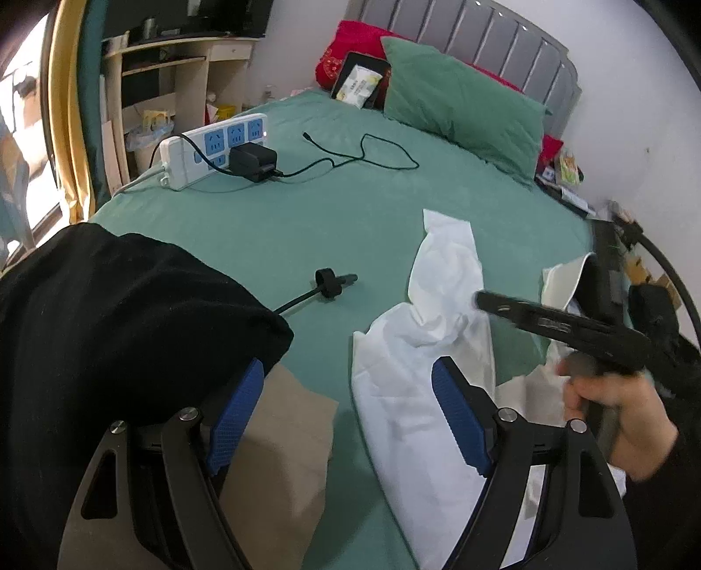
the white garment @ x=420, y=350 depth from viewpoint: 0.21 m
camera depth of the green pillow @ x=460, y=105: 0.73 m
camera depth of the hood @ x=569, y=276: 0.28 m
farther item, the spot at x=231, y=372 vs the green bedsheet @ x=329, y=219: the green bedsheet @ x=329, y=219
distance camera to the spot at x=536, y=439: 0.06 m
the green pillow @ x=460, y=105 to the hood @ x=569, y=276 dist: 0.76 m
